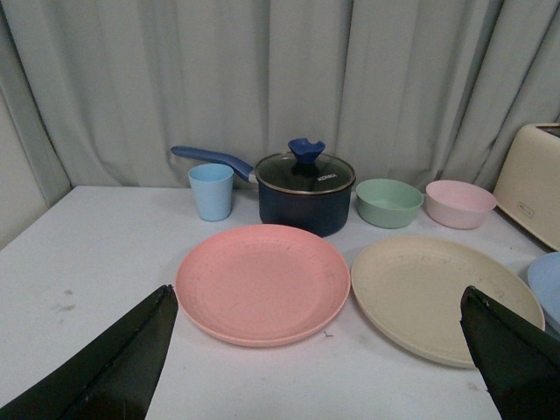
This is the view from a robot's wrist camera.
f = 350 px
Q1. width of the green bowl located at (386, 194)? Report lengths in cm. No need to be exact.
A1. Roughly 11 centimeters.

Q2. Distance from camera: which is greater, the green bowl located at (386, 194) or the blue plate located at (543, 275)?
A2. The green bowl.

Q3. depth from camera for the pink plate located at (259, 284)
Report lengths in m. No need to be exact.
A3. Roughly 0.47 meters.

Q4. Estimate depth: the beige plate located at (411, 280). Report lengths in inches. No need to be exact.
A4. Roughly 19 inches.

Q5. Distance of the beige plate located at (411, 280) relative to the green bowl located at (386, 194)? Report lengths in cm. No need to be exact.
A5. Roughly 24 centimeters.

